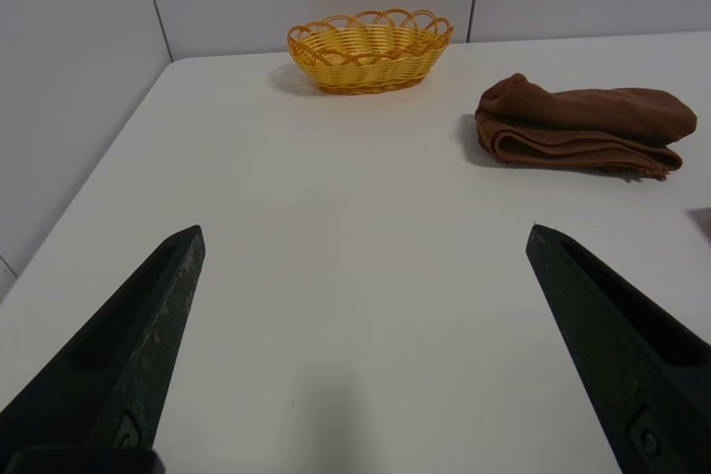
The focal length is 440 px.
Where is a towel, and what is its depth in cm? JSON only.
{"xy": [605, 130], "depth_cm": 35.6}
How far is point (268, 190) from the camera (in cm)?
37.9
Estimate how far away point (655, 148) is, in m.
0.351
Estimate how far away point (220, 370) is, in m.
0.258
